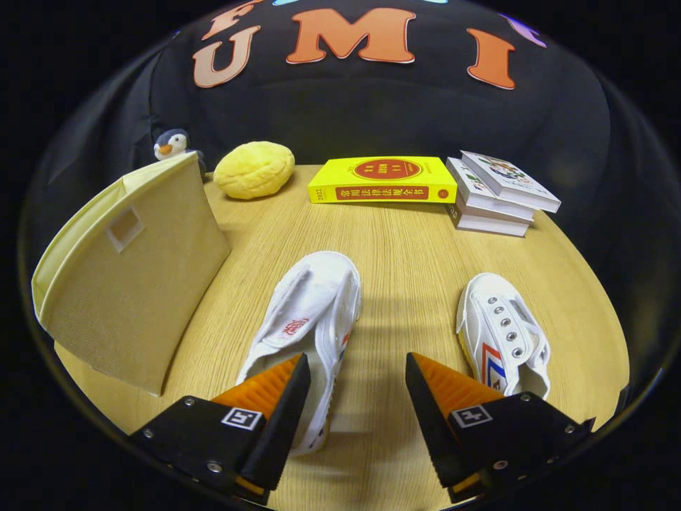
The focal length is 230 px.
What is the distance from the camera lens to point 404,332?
21.5 centimetres

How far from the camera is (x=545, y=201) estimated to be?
287 millimetres

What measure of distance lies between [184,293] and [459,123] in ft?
2.398

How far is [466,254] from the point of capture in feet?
1.002

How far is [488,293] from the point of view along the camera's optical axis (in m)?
0.194

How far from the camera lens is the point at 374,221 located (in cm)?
37.3

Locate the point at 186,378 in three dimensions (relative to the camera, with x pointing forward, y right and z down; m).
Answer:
(0.165, -0.161, 0.140)

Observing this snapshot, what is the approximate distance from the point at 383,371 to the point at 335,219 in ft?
0.901

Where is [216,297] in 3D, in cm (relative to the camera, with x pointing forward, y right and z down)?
(25.5, -15.5, 5.7)

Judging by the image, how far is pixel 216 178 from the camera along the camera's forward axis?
397 millimetres

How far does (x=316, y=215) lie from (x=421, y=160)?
270 mm

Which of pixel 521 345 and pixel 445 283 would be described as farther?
pixel 445 283

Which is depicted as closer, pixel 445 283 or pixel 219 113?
pixel 445 283

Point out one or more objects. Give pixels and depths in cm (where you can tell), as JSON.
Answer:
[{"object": "yellow plush bun", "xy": [254, 169], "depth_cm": 38.2}, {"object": "cream fabric storage box", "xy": [133, 280]}, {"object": "yellow book", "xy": [383, 180], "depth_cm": 37.2}, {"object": "small penguin toy", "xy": [172, 144]}]

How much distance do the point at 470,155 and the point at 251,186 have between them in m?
0.495

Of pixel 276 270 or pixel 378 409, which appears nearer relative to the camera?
pixel 378 409

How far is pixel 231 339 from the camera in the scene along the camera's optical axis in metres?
0.210

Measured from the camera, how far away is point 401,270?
28.5cm
